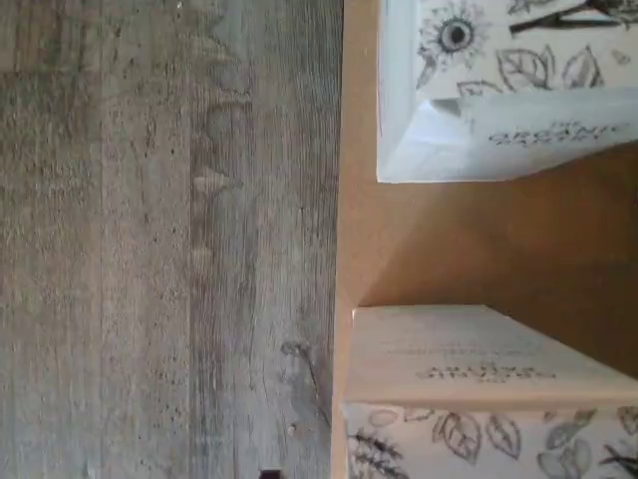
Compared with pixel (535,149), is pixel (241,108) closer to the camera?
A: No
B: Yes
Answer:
A
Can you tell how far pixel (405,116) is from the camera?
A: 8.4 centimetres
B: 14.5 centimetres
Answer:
B
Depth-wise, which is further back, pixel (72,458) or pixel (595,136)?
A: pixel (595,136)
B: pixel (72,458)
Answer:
B
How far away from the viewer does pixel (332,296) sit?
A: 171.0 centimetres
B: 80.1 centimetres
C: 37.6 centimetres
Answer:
C
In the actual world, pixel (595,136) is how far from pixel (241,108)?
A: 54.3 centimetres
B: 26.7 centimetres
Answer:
B
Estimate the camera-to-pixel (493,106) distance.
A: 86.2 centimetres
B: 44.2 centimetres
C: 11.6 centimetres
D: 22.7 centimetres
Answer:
C
